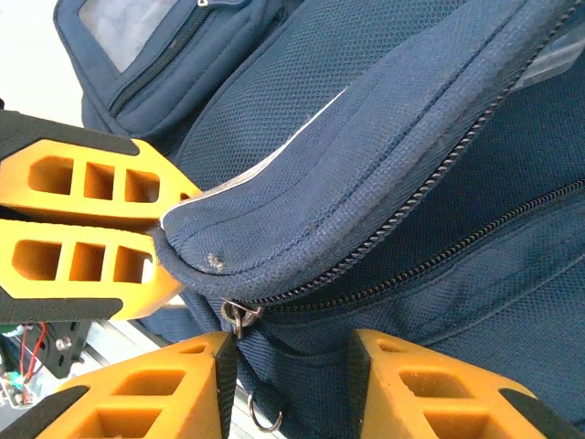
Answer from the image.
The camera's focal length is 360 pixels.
[request] What is the direct line distance between the surface at (x=55, y=313) and the surface at (x=142, y=234)?
[reply] Measured in 3D, the distance from the surface at (x=55, y=313) to the surface at (x=142, y=234) is 0.031 metres.
[request] For the surface at (x=52, y=195) and the surface at (x=406, y=377), whose distance to the camera is larger?
[reply] Given the surface at (x=52, y=195) and the surface at (x=406, y=377), the farther one from the lens is the surface at (x=52, y=195).
[request] From the viewpoint of this shot, is the surface at (x=55, y=313) under 0.22 metres away? Reply YES or NO.
[reply] YES
[request] Tell me by how much the surface at (x=142, y=234) is farther from the camera than the surface at (x=370, y=389).
[reply] In this image, the surface at (x=142, y=234) is behind the surface at (x=370, y=389) by roughly 0.040 metres.
